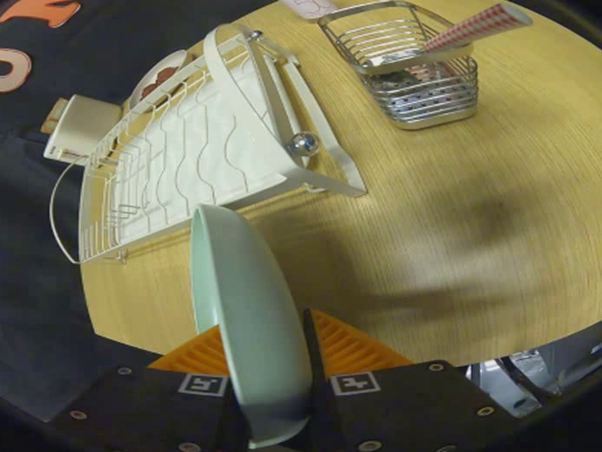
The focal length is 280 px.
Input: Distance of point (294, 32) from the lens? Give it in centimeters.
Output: Somewhere near 29.6 centimeters.
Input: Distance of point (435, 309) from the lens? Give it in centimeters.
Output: Somewhere near 20.0 centimeters.
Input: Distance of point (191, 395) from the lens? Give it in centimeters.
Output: Somewhere near 6.5 centimeters.
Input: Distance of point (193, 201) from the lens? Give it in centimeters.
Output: Somewhere near 33.0 centimeters.
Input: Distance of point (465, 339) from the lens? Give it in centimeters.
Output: Somewhere near 18.3 centimeters.
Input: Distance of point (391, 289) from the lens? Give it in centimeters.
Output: Somewhere near 22.3 centimeters.
